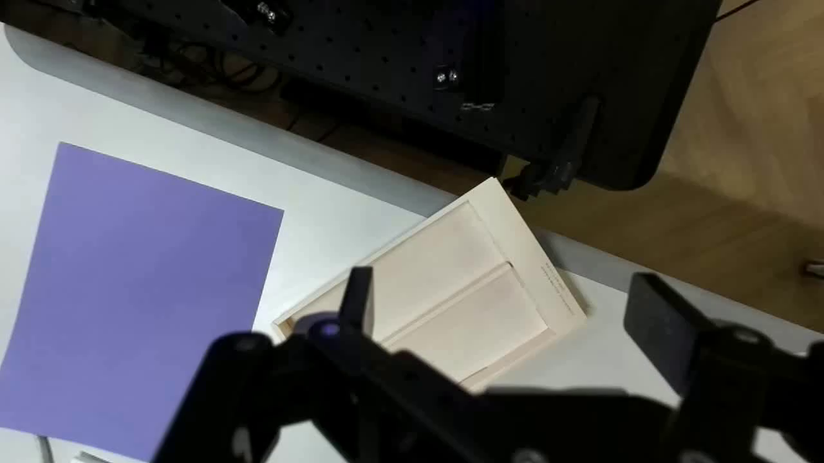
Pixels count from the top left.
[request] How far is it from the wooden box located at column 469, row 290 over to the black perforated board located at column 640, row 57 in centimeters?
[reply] about 31.1 cm
